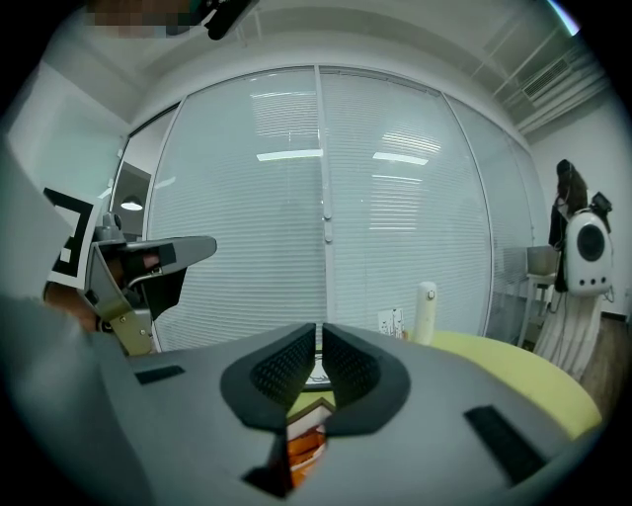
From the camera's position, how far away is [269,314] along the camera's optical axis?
586mm

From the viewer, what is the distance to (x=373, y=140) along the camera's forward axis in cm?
59.4

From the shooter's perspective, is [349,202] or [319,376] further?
[349,202]

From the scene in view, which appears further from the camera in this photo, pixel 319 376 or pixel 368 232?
pixel 368 232

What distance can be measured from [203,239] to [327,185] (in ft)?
1.783

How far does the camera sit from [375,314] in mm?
589

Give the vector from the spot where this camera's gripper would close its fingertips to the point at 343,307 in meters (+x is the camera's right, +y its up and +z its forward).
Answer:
(0.117, -0.182, 0.479)

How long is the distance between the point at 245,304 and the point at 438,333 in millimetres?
755

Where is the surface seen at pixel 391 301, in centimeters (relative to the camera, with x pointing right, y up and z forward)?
(32.5, -22.1, 58.6)

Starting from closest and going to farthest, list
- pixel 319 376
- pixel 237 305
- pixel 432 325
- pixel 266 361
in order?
pixel 266 361 < pixel 319 376 < pixel 432 325 < pixel 237 305

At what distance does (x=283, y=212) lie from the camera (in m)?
0.591

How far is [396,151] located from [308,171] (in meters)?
0.445

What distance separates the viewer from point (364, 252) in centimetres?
58.7

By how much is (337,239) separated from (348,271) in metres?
0.134

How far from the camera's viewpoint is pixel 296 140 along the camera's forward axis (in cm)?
59.2

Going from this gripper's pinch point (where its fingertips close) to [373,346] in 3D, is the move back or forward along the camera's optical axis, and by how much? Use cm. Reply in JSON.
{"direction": "back", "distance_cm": 3.9}

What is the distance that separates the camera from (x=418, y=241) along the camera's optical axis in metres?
0.588

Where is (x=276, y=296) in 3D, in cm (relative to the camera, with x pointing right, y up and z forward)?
(-16.7, -19.0, 58.8)

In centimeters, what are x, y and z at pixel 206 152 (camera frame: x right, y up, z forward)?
(-57.4, 51.5, 59.1)

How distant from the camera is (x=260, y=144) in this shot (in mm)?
592

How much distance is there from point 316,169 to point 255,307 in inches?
25.44

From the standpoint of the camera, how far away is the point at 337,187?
59.0 cm

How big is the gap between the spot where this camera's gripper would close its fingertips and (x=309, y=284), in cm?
49.1

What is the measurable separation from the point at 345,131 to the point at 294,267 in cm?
67.2

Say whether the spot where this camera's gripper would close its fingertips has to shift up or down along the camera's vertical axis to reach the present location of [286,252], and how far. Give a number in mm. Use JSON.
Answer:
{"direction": "up", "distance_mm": 46}

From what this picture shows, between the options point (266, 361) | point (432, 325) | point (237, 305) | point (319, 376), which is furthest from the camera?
point (237, 305)

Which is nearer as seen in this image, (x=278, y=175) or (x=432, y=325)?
(x=432, y=325)
